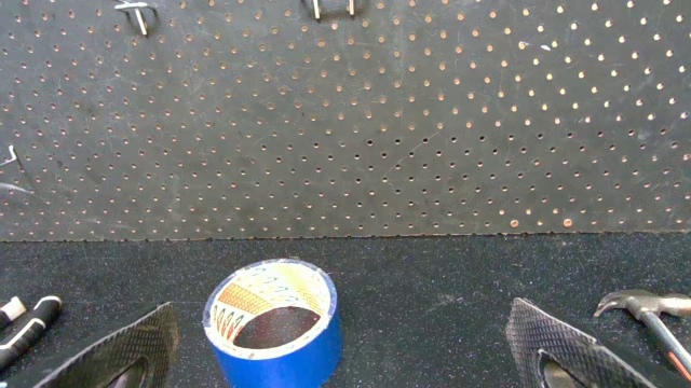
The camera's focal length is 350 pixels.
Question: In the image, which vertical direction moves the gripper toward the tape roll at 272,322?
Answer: Down

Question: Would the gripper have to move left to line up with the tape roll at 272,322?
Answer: Yes

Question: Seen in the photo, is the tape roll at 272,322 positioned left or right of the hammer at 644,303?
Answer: Left

